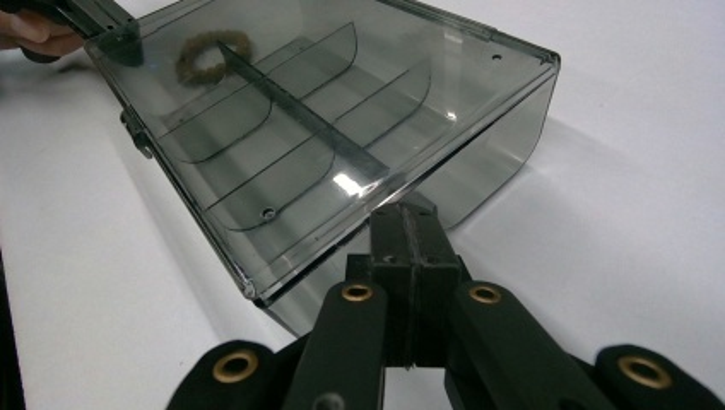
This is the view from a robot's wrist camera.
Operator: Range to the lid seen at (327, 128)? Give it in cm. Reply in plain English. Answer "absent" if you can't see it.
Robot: Somewhere near 17.0 cm.
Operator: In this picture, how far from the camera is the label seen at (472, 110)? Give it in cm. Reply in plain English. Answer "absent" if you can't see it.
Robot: absent
